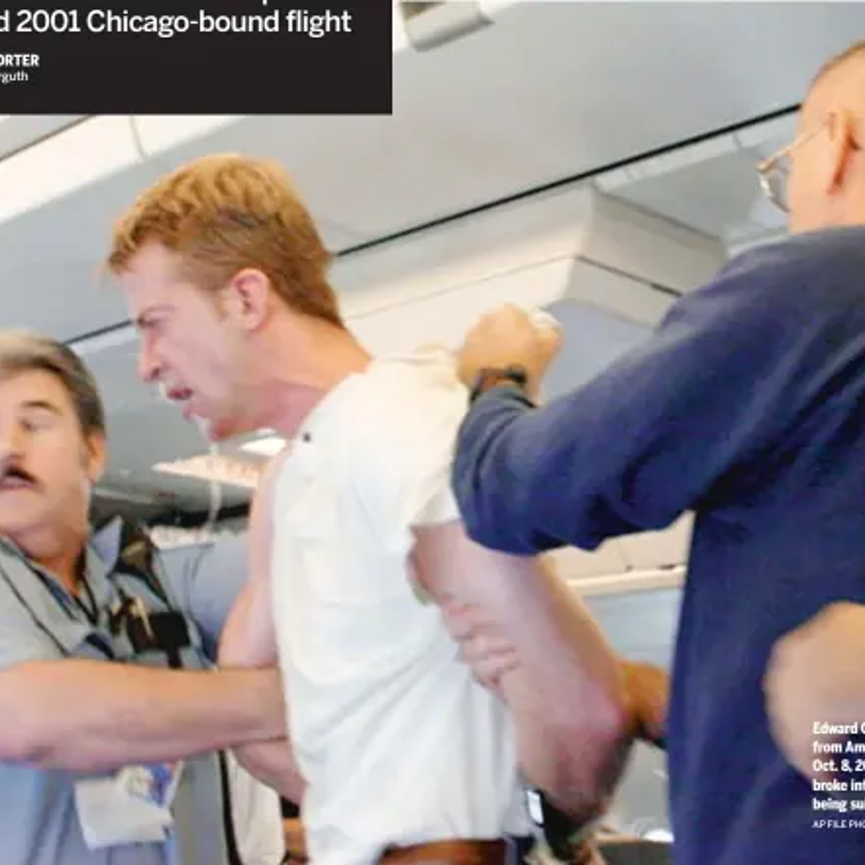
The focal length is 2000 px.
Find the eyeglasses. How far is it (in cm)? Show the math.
Position in the image: (781, 171)
Edge pixels: (767, 199), (813, 130)
Size in pixels = √((813 − 767)² + (199 − 130)²) = 83 px
Real size ≈ 8.0 cm
Distance = focal length × real size / size in pixels = 2000 × 8.0 / 83 = 192.8 cm
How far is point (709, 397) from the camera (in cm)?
99.8
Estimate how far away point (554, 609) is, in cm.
117.6
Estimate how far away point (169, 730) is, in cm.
134.5
